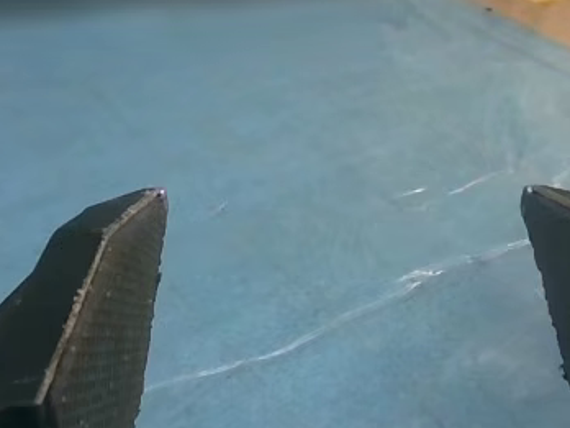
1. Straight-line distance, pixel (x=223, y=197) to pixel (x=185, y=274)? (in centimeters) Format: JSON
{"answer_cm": 4.9}
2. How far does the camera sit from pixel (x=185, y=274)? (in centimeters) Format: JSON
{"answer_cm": 21.4}
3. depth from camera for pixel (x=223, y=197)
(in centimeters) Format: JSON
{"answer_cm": 25.4}
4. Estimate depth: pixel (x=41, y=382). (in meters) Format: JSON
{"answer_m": 0.063}
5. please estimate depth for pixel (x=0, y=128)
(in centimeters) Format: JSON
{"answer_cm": 26.0}
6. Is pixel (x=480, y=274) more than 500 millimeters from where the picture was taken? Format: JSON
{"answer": false}
